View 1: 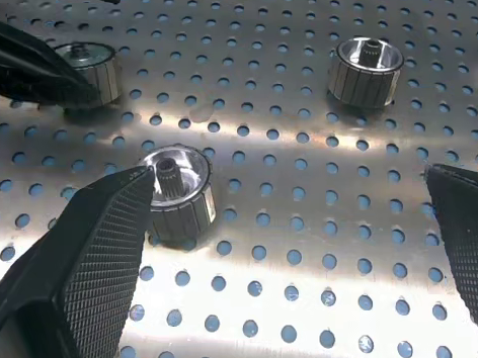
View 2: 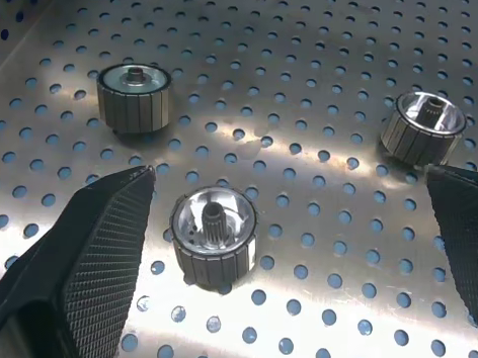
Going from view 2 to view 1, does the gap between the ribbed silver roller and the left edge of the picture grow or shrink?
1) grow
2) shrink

1

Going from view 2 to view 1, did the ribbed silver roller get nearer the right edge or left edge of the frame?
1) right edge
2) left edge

1

